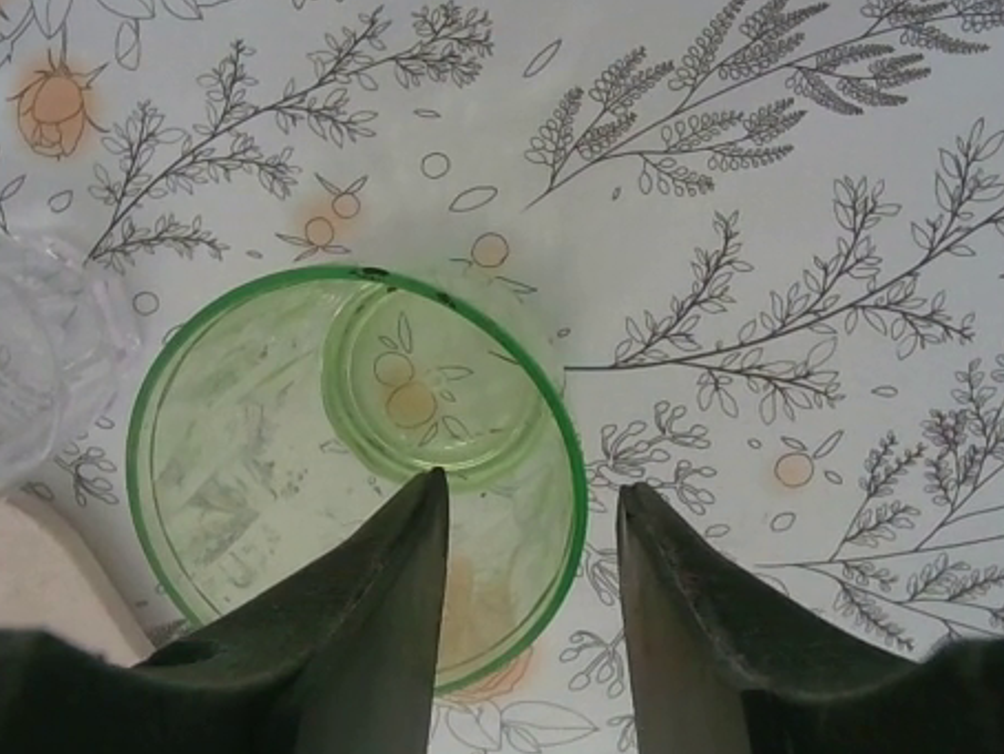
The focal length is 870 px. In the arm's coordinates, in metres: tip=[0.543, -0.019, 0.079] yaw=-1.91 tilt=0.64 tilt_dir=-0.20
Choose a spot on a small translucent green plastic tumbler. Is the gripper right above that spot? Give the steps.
Small translucent green plastic tumbler: pixel (319, 388)
Going straight down, the gripper lands at: (560, 405)
Gap right in the image: about -0.053 m
Gap up in the image: about 0.007 m
Image right, in the arm's axes = (cos(yaw), sin(yaw)) = (cos(-1.91), sin(-1.91)) = (-0.333, -0.943)
Image up, in the arm's axes = (-sin(yaw), cos(yaw)) = (0.943, -0.333)
Move = gap right * image right + gap up * image up = -0.053 * (-0.333, -0.943) + 0.007 * (0.943, -0.333) = (0.024, 0.048) m
New position = tip + move = (0.543, -0.019) + (0.024, 0.048) = (0.567, 0.029) m
Length of the move = sqrt(0.024^2 + 0.048^2) = 0.054 m
Lined up (within 0.02 m)? 0.054 >= 0.02, so no
